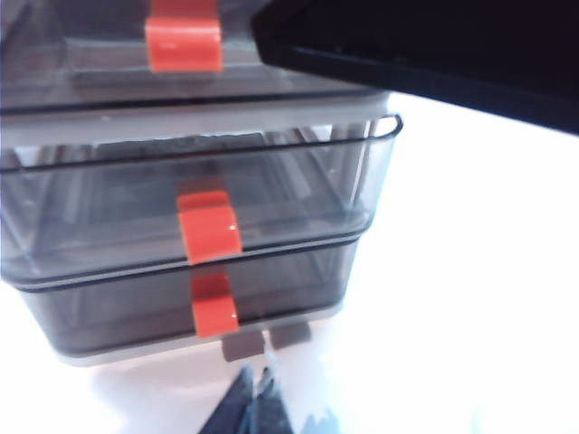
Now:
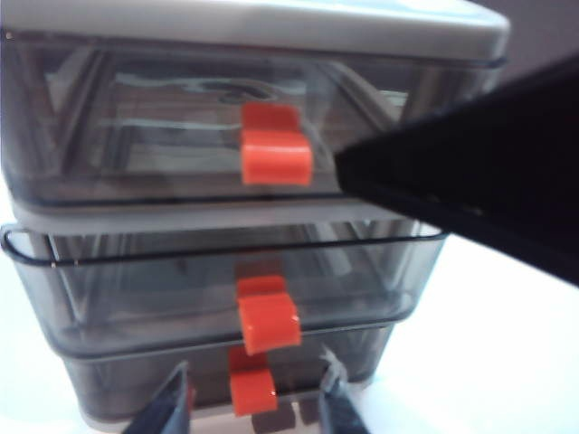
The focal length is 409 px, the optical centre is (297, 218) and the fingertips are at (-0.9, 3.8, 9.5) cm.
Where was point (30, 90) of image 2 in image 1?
out of view
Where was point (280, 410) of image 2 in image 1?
[250, 338]
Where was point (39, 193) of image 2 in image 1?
out of view
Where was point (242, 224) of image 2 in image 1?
[176, 132]
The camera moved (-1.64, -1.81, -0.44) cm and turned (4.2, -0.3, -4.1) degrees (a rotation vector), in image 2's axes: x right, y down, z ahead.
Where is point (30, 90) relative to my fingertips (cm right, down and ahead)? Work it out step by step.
Same point in image 1: out of view, so can't triangulate
Depth by eye ≈ 8.3 cm
Right of the camera = (x - centre x) · depth / focal length = (30 - 297) · 8.3 / 409 = -5.4 cm
Down from the camera = (y - centre y) · depth / focal length = (90 - 218) · 8.3 / 409 = -2.6 cm
From the fingertips = (right, down, depth) - fingertips = (-5.4, -2.6, 8.3) - (-0.9, 3.8, 9.5) = (-4.5, -6.4, -1.2) cm
If I closed now, would that point be between the fingertips? no
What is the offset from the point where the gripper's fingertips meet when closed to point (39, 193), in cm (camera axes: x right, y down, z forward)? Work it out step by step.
Same point in image 1: out of view, so can't triangulate
Depth by eye ≈ 9.6 cm
Right of the camera = (x - centre x) · depth / focal length = (39 - 297) · 9.6 / 409 = -6.1 cm
Down from the camera = (y - centre y) · depth / focal length = (193 - 218) · 9.6 / 409 = -0.6 cm
From the fingertips = (right, down, depth) - fingertips = (-6.1, -0.6, 9.6) - (-0.9, 3.8, 9.5) = (-5.2, -4.4, 0.1) cm
If I closed now, would that point be between the fingertips? no
